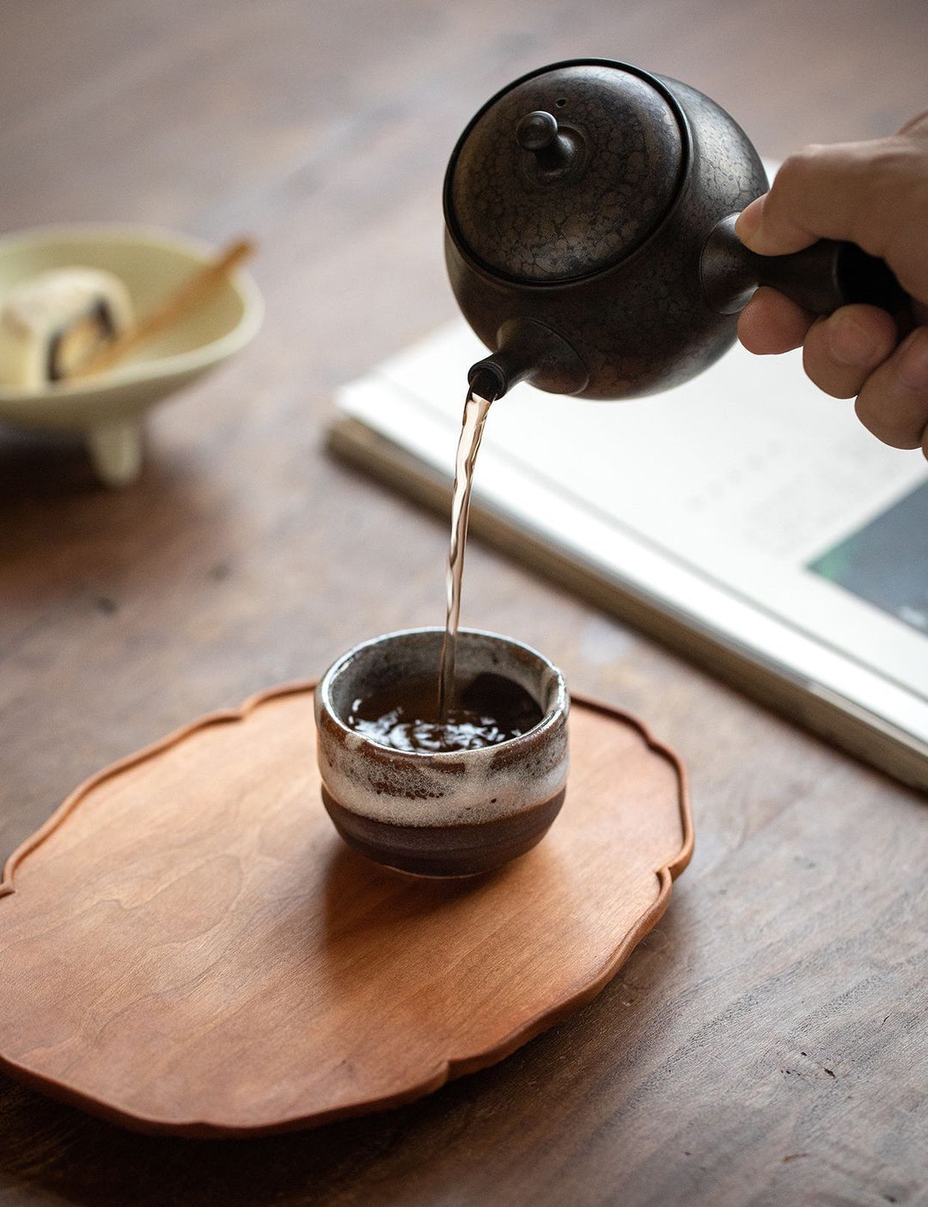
**How wide is the teapot lid at pixel (564, 170) from the gripper's point of view? Reply in plain English.**
The teapot lid at pixel (564, 170): about 0.076 m.

**is the ceramic tea cup at pixel (441, 783) thinner than 0.1 m across**
Yes.

**What distance is the ceramic tea cup at pixel (441, 783) from the camera at? Reply in plain English.**
Roughly 0.607 m from the viewpoint.

